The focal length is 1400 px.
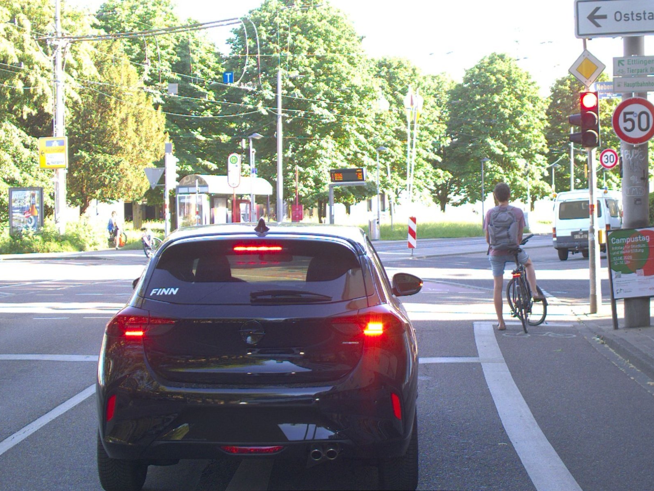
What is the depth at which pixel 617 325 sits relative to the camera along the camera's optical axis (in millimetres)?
18695

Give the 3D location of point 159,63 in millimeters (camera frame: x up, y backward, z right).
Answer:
(9443, -73385, -8764)

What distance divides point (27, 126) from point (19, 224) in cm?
462

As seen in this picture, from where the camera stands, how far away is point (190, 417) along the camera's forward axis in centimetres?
698

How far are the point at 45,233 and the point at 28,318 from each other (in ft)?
122

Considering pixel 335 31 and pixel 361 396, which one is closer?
pixel 361 396

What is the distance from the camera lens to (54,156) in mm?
56299

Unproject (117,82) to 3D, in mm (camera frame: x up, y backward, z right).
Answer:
(7346, -63901, -9519)

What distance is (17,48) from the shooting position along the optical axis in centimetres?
5771

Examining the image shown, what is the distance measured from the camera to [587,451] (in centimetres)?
905

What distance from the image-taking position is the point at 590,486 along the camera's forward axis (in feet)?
25.7

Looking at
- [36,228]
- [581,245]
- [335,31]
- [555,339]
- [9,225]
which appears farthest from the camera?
[335,31]

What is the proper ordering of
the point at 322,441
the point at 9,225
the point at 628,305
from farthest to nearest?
the point at 9,225
the point at 628,305
the point at 322,441

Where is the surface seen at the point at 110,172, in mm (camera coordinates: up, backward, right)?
(3320, -63762, -9824)

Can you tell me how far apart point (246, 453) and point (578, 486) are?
2106 mm

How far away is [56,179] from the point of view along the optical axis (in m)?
61.3

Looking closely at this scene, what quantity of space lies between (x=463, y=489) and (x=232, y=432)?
1551mm

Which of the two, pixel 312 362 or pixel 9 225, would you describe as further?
pixel 9 225

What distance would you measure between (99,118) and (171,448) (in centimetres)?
5833

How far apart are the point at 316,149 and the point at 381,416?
71.3 meters

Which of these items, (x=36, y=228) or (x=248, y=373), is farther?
(x=36, y=228)

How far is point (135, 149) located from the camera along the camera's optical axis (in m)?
63.3

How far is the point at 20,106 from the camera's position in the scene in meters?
60.3
